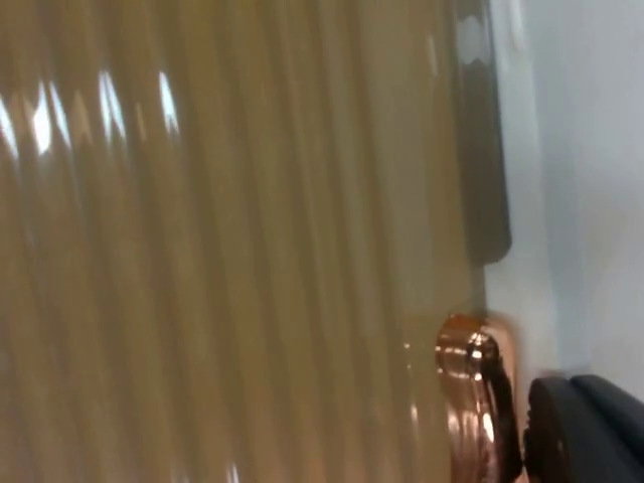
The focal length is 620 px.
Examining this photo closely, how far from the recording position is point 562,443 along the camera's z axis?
0.319 ft

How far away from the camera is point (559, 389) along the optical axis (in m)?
0.110

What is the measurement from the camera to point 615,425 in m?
0.097

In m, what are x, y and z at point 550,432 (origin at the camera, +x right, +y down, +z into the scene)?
(0.038, 0.030, 0.106)

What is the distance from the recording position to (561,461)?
97mm

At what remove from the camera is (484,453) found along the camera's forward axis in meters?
0.123

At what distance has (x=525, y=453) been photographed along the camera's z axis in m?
0.122

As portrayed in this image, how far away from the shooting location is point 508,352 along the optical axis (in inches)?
4.87

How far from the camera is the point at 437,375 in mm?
128

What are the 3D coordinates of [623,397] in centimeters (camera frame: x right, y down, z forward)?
(5.1, 2.5, 10.7)

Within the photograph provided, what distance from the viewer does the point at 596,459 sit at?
0.087 metres
